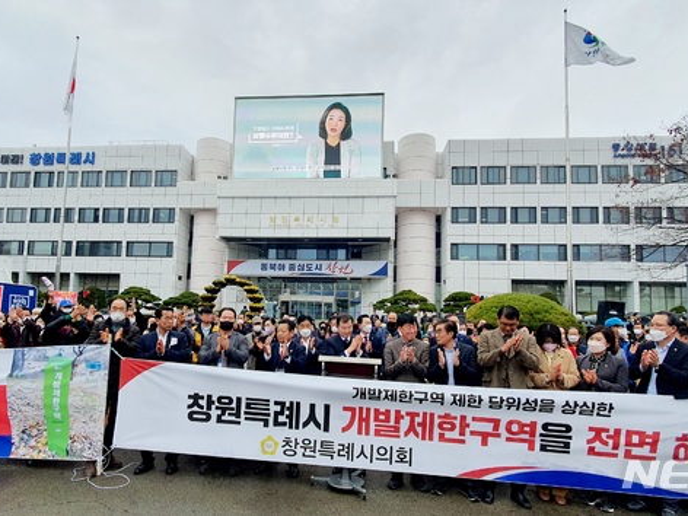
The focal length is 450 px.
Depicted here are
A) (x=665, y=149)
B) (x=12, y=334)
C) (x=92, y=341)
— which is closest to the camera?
(x=92, y=341)

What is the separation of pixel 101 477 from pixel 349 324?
11.8 ft

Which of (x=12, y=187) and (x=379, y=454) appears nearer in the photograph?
(x=379, y=454)

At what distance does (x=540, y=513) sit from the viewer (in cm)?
433

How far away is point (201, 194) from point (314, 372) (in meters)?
35.2

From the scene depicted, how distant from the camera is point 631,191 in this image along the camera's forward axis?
3381 cm

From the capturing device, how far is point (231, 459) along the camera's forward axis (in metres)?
4.96

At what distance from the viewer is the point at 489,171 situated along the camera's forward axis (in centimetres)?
3849

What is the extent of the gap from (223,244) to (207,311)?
3350cm

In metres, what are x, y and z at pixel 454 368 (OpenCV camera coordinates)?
(1.20, 1.21, 5.06)

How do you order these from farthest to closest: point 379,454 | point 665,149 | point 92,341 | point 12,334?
1. point 665,149
2. point 12,334
3. point 92,341
4. point 379,454

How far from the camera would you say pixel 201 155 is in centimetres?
3995

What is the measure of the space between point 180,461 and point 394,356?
109 inches

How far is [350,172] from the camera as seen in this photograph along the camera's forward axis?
37444 millimetres

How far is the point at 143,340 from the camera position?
17.5ft

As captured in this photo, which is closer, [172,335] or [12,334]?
[172,335]

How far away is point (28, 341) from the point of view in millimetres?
6225

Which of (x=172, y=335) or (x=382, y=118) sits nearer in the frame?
(x=172, y=335)

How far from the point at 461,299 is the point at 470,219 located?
37.9 ft

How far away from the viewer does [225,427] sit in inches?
180

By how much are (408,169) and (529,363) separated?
35.9 m

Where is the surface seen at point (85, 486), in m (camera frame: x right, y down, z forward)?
(-2.56, 2.25, 4.32)

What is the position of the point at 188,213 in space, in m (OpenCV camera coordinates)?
(-14.16, -4.06, 40.24)
